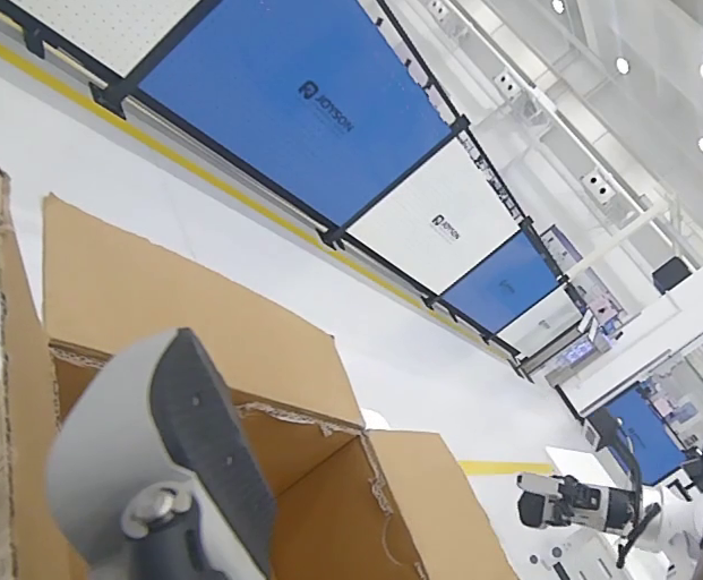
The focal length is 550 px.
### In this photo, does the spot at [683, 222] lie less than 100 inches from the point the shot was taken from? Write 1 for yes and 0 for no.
0

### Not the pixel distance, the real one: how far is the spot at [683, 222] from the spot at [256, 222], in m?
5.409

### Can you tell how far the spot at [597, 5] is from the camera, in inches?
239.2

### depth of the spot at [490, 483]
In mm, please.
3114

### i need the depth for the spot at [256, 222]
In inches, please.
112.7

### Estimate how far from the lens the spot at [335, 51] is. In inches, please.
105.8

